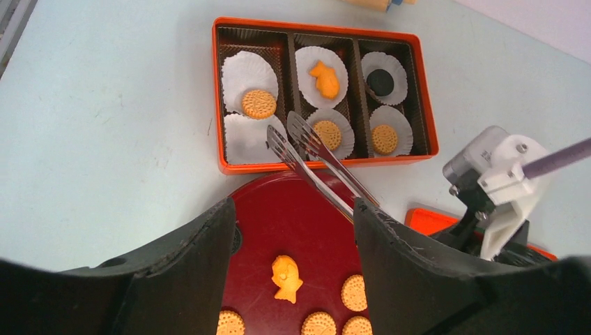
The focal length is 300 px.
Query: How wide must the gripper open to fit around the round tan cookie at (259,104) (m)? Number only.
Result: 0.047
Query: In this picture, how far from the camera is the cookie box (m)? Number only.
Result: 0.434
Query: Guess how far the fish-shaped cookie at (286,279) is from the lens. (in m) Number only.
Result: 0.391
